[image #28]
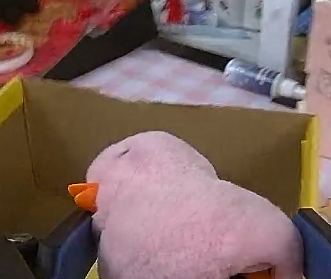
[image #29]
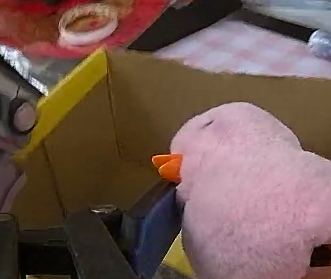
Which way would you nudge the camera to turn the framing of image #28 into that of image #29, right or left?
left
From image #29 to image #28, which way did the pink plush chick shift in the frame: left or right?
left
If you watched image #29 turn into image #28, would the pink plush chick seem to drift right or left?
left
